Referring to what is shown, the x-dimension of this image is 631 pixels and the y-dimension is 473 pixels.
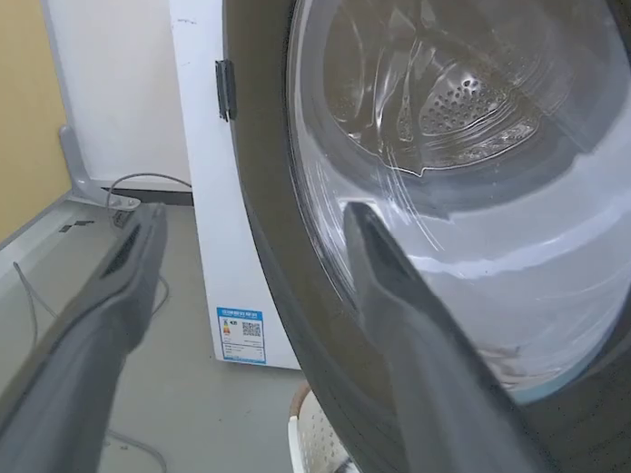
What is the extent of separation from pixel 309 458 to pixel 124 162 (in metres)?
0.90

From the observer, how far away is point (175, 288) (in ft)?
2.96

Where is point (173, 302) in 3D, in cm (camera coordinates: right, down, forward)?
(-28.3, 13.4, 87.0)

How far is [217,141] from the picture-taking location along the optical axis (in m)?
0.50

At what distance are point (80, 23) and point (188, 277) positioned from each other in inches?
25.40

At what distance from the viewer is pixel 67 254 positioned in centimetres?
100.3

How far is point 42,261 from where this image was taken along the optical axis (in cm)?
98.5

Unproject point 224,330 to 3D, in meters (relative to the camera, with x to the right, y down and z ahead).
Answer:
(-0.138, 0.141, 0.672)

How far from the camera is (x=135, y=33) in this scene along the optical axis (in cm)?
93.1

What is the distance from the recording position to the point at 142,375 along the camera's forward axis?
726 mm

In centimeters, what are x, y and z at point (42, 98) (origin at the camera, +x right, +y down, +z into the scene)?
(-64.2, -32.1, 94.3)

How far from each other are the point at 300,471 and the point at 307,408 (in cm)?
10.2

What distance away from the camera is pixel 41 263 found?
973mm

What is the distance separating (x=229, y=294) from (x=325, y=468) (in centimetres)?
24.6

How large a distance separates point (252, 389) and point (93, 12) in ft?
2.87

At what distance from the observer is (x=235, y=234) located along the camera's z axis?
568 mm

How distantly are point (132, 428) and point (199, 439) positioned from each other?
0.10 metres

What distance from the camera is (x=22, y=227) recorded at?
0.95 metres
